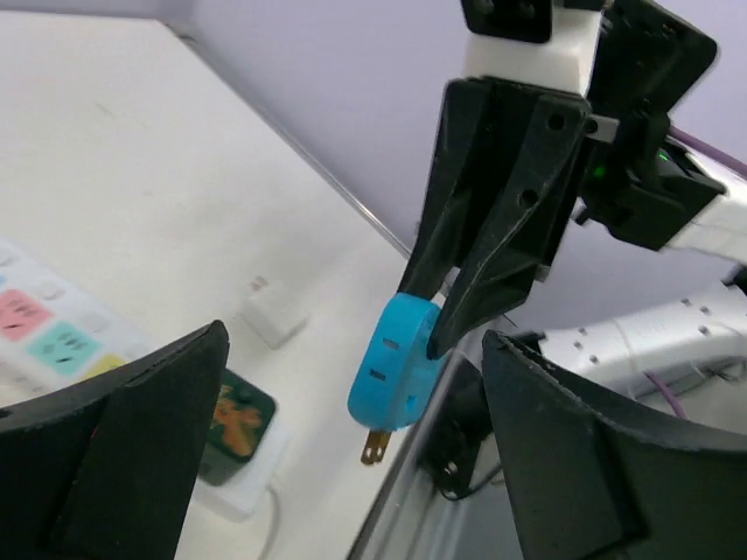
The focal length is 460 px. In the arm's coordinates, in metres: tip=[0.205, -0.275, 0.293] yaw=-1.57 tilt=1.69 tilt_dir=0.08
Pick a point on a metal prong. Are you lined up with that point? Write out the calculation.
Metal prong: at (377, 442)
Spot straight below the gripper: (132, 558)
Offset right in the picture ≈ 0.043 m
Offset up in the picture ≈ -0.002 m
Picture right, in the arm's axes = (cos(yaw), sin(yaw)) = (cos(-1.57), sin(-1.57)) = (0.001, -1.000)
Picture up, in the arm's axes = (-sin(yaw), cos(yaw)) = (1.000, 0.001)
Move = offset right · picture right + offset up · picture up = 0.043 · (0.001, -1.000) + (-0.002) · (1.000, 0.001) = (-0.002, -0.043) m
Target = tip + move = (0.205, -0.275) + (-0.002, -0.043) = (0.203, -0.318) m
Distance to move = √((-0.002)² + (-0.043)²) = 0.043 m
Lined up (within 0.02 m)? 0.043 ≥ 0.02, so no
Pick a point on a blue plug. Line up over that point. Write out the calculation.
Blue plug: at (395, 379)
Spot straight below the gripper: (132, 558)
Offset right in the picture ≈ 0.029 m
Offset up in the picture ≈ 0.005 m
Picture right, in the arm's axes = (cos(yaw), sin(yaw)) = (cos(-1.57), sin(-1.57)) = (0.001, -1.000)
Picture up, in the arm's axes = (-sin(yaw), cos(yaw)) = (1.000, 0.001)
Move = offset right · picture right + offset up · picture up = 0.029 · (0.001, -1.000) + 0.005 · (1.000, 0.001) = (0.005, -0.029) m
Target = tip + move = (0.205, -0.275) + (0.005, -0.029) = (0.210, -0.304) m
Distance to move = √(0.005² + (-0.029)²) = 0.029 m
Lined up to begin with (within 0.02 m)? 0.029 ≥ 0.02, so no
